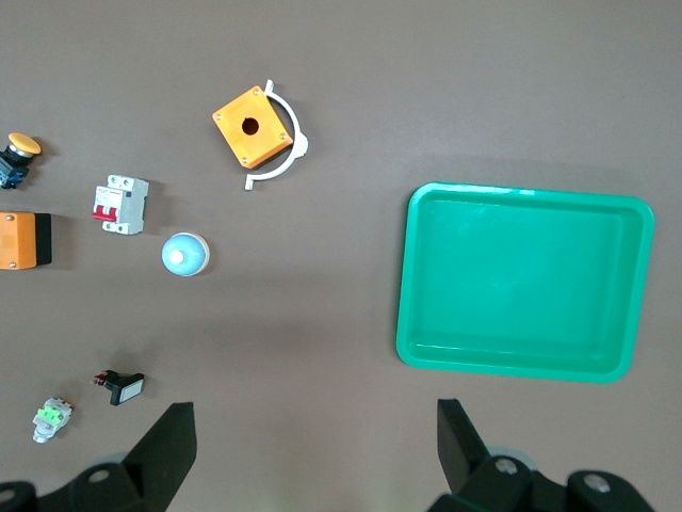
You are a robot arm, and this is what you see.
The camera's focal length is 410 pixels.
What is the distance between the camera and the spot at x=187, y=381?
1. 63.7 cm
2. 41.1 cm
1
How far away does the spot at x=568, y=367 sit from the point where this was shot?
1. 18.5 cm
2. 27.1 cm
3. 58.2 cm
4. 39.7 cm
3
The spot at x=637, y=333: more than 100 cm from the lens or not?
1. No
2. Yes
1
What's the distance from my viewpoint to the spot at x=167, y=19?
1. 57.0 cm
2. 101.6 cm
1
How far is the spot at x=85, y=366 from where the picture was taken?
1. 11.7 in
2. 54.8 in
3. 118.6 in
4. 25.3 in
4
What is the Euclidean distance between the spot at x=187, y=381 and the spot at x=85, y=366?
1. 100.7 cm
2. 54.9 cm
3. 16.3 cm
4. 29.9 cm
3
